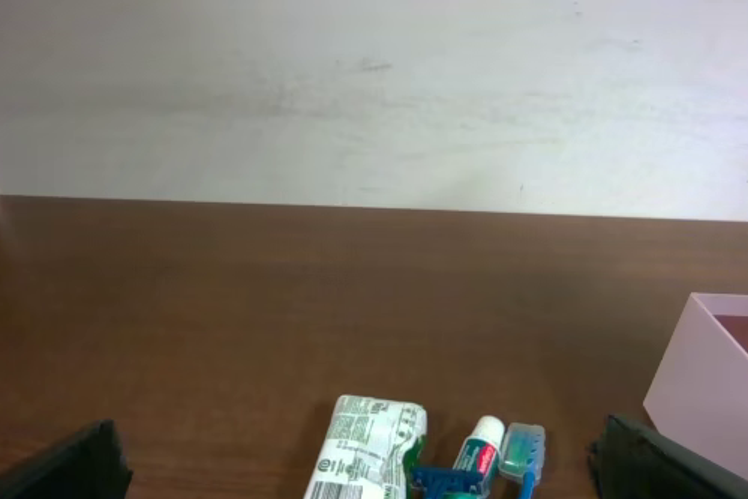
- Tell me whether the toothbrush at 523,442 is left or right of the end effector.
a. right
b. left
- a.
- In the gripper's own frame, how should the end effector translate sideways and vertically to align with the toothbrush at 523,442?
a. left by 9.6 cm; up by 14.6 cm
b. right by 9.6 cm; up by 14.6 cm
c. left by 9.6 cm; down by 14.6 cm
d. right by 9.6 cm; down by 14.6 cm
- d.
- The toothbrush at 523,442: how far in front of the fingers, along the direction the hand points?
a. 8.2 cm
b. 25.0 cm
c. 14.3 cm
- c.
